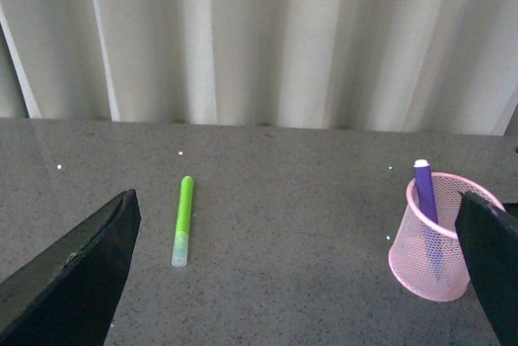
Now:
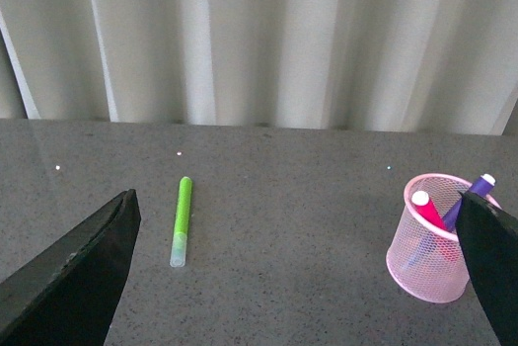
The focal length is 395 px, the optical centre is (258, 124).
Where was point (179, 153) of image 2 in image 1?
[180, 153]
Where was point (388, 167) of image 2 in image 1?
[389, 167]
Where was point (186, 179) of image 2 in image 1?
[188, 178]
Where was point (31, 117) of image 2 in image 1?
[32, 116]
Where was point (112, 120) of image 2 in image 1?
[114, 119]
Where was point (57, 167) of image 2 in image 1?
[59, 166]
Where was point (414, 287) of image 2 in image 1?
[417, 286]
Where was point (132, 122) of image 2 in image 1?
[134, 121]
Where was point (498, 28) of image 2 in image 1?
[500, 28]
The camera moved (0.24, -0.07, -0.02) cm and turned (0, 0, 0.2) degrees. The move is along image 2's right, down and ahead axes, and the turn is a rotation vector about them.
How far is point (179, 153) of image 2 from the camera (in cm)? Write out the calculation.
Match in image 1: (180, 153)
Lens distortion: small
Without the rotation = (180, 153) rotated by (0, 0, -0.2) degrees = (180, 153)
Shift in x = 180 - 179 = 1 px, too small to triangulate
Depth ~ 58.8 cm
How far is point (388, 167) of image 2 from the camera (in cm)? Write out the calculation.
Match in image 1: (389, 167)
Lens distortion: small
Without the rotation = (389, 167) rotated by (0, 0, -0.2) degrees = (389, 167)
Shift in x = 389 - 388 = 1 px, too small to triangulate
Depth ~ 58.2 cm
